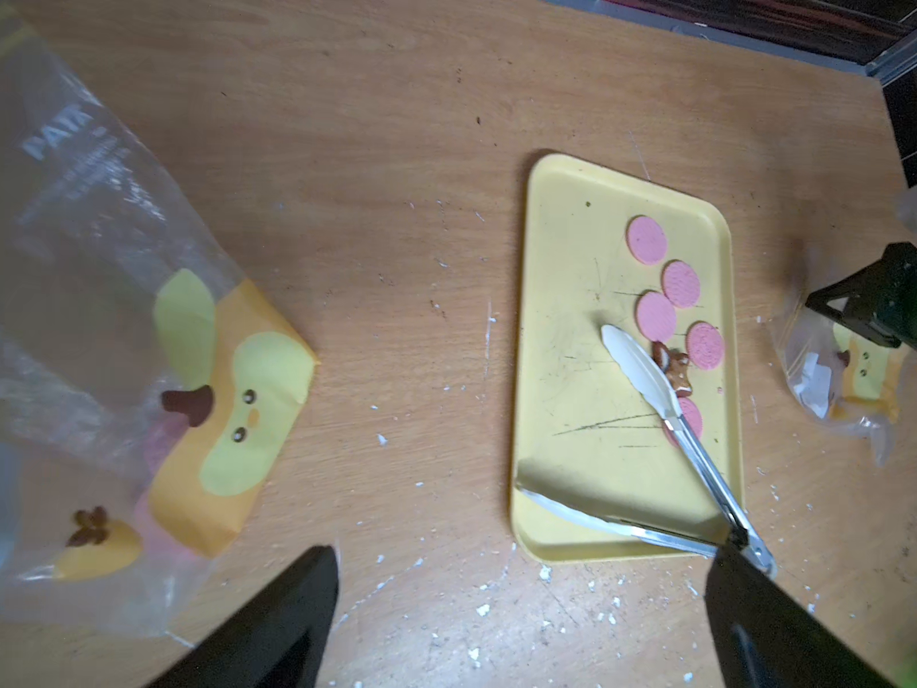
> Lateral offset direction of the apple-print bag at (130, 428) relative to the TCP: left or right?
left
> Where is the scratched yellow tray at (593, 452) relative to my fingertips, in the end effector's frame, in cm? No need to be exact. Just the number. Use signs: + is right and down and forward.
[7, 13, 18]
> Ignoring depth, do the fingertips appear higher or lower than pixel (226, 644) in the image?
Higher.
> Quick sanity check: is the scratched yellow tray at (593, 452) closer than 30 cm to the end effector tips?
Yes.
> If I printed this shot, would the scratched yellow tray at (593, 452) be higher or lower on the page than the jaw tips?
Higher.
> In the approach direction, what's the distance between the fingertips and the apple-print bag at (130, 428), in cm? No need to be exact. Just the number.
7
